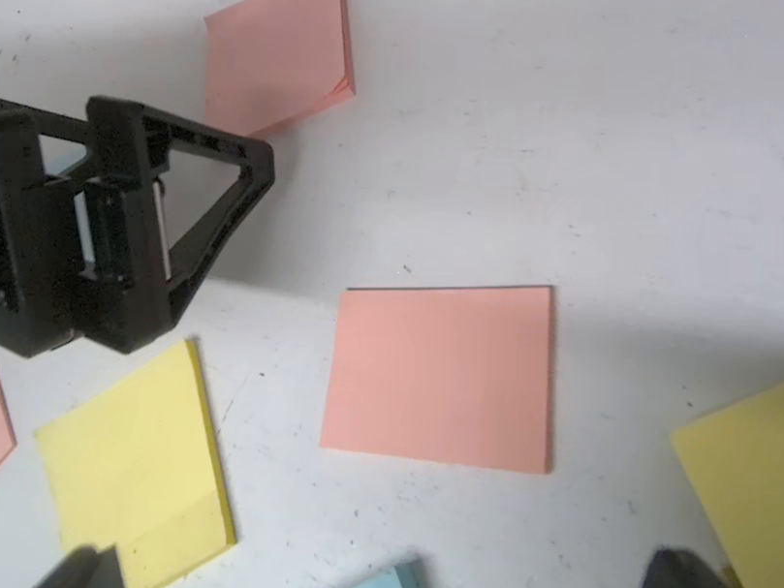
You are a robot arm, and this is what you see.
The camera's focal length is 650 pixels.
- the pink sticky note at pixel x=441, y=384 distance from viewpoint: 21.0 cm.
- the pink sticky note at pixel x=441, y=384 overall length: 7.5 cm.
